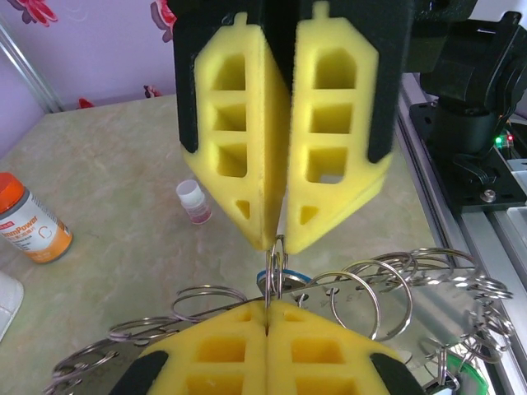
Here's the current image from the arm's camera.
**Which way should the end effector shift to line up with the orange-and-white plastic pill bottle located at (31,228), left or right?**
Left.

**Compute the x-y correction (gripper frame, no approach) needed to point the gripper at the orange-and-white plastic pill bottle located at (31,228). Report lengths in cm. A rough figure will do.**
Left by 27cm, down by 13cm.

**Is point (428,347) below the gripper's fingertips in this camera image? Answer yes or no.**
Yes.

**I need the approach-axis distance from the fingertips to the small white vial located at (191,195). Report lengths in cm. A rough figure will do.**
~25cm.

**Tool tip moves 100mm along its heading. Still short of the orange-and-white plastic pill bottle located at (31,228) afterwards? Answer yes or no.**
Yes.

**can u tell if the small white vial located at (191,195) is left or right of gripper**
Left.

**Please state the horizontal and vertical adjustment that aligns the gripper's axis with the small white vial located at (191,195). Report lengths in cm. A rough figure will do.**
Left by 9cm, down by 10cm.

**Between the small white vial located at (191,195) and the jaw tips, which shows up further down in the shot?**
The jaw tips.

